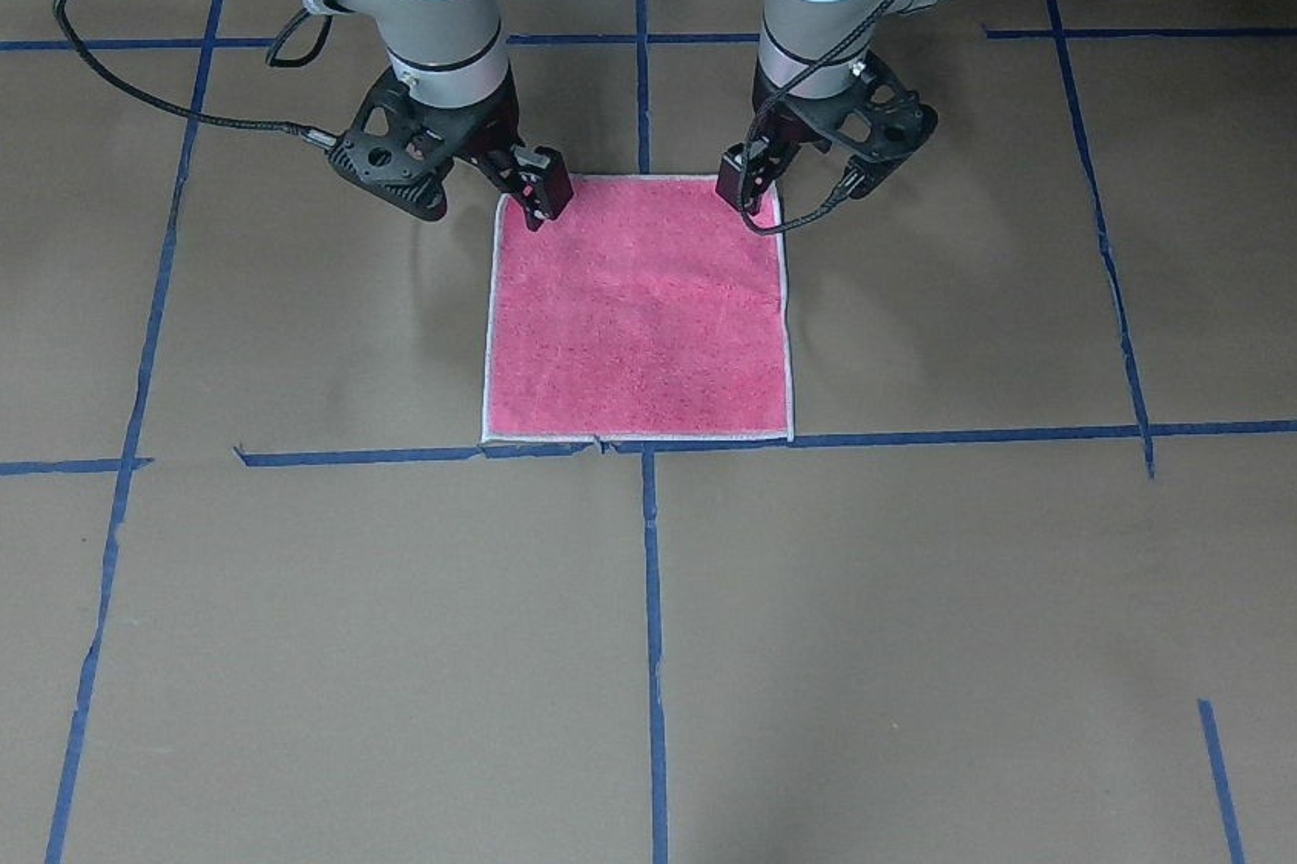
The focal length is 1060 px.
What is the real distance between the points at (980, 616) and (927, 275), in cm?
28.3
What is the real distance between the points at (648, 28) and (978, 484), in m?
0.513
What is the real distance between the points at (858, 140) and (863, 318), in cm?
19.1
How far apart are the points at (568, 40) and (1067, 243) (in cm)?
48.6
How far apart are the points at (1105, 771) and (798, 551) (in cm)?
26.1
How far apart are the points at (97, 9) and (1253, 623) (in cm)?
111.5
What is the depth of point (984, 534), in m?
0.819
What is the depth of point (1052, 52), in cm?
101.1
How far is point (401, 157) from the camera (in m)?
0.684
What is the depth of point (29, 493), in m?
0.797
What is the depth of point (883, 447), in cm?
84.1
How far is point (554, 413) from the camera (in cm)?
83.6
